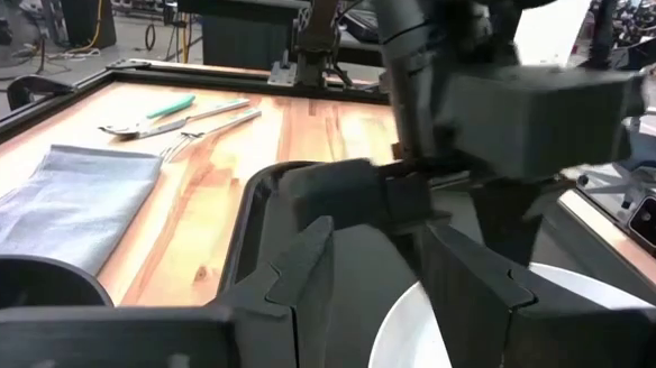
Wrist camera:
1. What advance is still needed to bring the fingertips level with the white plate near (x=408, y=347)?
0.085 m
2. Operator question: how far should I jog the arm left/right and up/down to center on the white plate near (x=408, y=347)?
right: 0.030 m and down: 0.134 m
